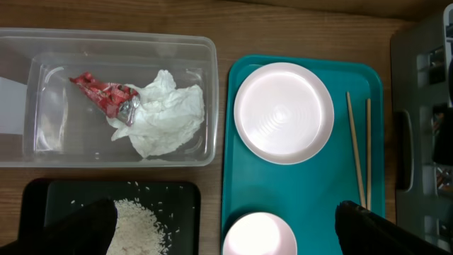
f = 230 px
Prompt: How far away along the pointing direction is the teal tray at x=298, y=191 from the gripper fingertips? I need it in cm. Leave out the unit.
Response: 26.0

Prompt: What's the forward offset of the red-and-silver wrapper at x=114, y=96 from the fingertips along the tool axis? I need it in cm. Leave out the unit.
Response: 27.1

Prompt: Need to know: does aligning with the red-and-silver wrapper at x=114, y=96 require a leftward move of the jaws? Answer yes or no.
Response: yes

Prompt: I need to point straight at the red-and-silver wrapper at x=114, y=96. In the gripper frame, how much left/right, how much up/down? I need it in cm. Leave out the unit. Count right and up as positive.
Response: -17.6, -4.1

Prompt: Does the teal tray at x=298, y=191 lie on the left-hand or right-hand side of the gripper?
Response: right

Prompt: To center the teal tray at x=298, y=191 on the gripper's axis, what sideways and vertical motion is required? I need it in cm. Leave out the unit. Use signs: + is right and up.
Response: 13.2, -22.0

